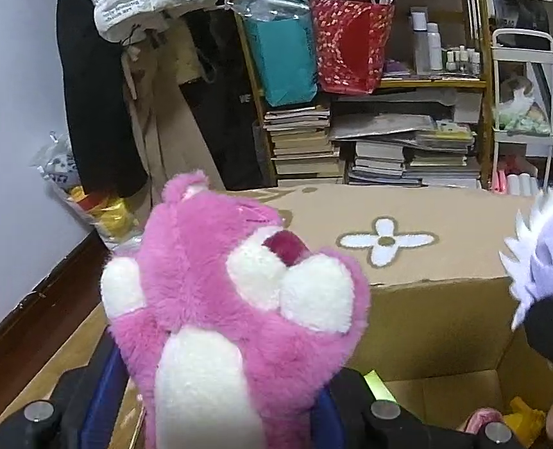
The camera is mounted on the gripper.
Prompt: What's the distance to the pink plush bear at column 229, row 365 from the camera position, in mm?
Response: About 86 mm.

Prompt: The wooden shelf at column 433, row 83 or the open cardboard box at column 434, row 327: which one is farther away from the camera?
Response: The wooden shelf.

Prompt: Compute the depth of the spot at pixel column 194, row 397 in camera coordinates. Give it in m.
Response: About 0.084 m.

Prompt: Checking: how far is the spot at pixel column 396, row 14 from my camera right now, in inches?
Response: About 40.8 in.

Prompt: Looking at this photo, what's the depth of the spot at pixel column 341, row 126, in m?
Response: About 1.150 m.

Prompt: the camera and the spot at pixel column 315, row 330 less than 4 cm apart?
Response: No.

